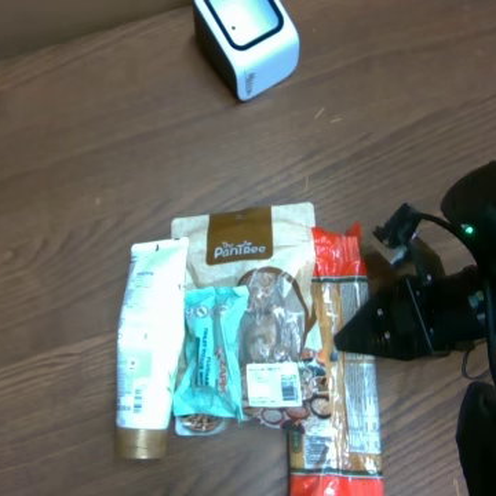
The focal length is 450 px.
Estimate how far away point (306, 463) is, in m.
0.421
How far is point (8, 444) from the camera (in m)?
0.448
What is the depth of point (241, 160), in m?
0.535
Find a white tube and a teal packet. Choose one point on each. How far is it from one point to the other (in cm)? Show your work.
White tube: pixel (150, 323), depth ≈ 44.7 cm
Teal packet: pixel (208, 387), depth ≈ 42.2 cm
Gap across the image ≈ 8.1 cm
Depth gap = 44.7 − 42.2 = 2.5 cm
Distance = √(gap across the image² + depth gap²) = √(8.1² + 2.5²) = 8.5 cm
